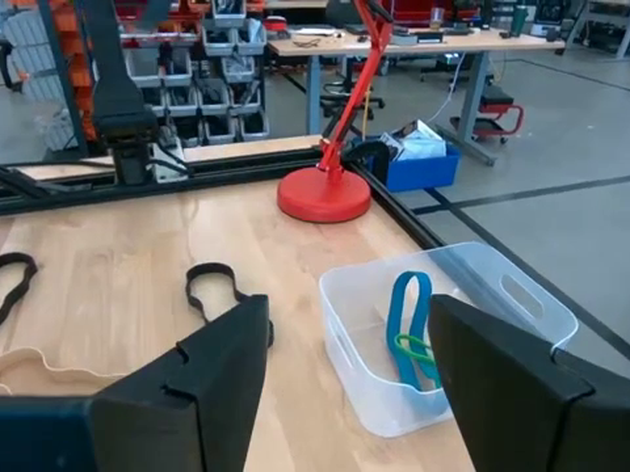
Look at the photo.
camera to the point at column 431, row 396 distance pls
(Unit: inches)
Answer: Around 12.9 inches
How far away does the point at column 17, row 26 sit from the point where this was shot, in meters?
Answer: Around 2.234 meters
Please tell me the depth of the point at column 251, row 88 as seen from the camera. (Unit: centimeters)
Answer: Around 222.0 centimeters
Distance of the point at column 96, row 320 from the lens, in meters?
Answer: Around 0.444 meters
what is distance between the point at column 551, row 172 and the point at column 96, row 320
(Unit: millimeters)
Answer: Around 2945 millimeters
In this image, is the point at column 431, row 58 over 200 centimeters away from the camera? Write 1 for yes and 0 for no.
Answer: 1
